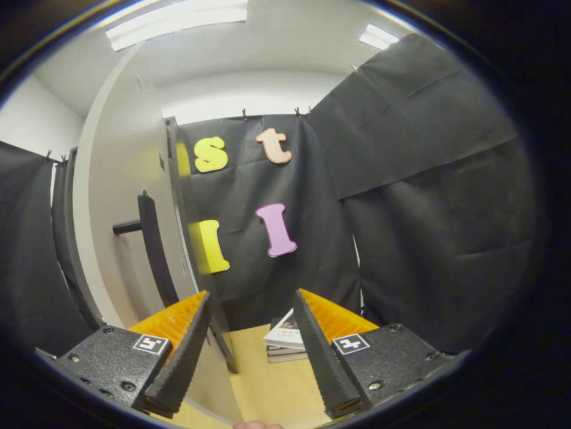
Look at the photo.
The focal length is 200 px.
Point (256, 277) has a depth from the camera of 897 millimeters.
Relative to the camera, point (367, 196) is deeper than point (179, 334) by 859 millimeters.
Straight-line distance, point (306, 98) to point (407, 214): 1311 millimeters.
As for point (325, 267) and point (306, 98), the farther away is point (306, 98).
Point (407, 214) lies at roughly 740 millimeters from the camera.
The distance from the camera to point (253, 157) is 1047 millimeters.
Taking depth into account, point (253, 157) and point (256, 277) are 756 millimeters apart.
